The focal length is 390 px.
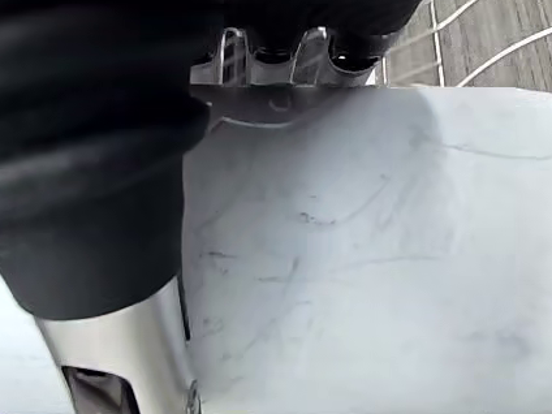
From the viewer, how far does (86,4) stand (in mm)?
43

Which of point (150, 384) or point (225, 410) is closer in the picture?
point (150, 384)

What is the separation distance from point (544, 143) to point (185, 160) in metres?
0.071

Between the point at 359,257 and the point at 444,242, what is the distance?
0.017m

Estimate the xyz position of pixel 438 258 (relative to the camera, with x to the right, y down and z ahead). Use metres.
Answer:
(0.032, 0.011, 0.085)

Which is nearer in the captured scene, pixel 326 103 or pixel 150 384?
pixel 150 384

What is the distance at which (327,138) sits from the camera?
82 millimetres

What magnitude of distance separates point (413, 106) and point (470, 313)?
0.045m

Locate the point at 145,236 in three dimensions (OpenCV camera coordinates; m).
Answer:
(-0.019, 0.004, 0.056)

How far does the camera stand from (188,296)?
0.079 meters

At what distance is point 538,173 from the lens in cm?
8.6

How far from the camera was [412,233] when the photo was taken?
0.082 m

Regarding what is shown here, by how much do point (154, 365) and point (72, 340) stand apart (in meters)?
0.014

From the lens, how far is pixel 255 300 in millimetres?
80

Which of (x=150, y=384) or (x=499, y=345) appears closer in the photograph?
(x=150, y=384)

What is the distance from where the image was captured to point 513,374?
0.091m

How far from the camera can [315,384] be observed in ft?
0.282

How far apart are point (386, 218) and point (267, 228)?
0.023 m

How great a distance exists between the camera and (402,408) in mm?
97

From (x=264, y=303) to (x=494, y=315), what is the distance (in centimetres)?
4.8

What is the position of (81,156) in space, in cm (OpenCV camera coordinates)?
(-2.5, -0.7, 4.8)
